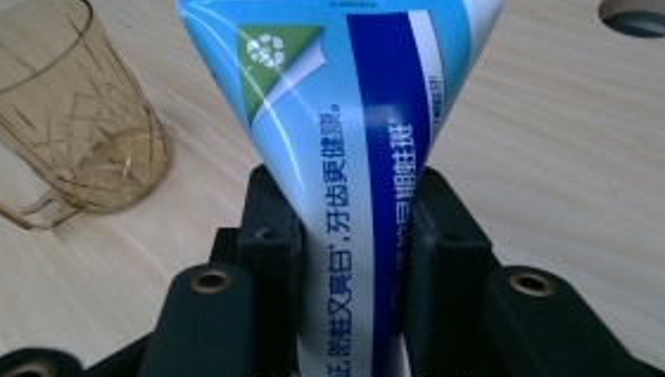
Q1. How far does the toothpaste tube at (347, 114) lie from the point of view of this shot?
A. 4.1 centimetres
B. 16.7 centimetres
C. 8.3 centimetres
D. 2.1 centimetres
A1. C

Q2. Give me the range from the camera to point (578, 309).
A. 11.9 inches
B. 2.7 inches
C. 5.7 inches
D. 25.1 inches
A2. B

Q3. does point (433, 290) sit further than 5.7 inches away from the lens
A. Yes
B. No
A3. B

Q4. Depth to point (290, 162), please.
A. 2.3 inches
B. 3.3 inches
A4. B

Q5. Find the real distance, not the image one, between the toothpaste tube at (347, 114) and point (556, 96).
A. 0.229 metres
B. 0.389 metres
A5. A

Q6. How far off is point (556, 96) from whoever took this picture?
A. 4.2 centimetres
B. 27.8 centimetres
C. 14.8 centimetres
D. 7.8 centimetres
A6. B

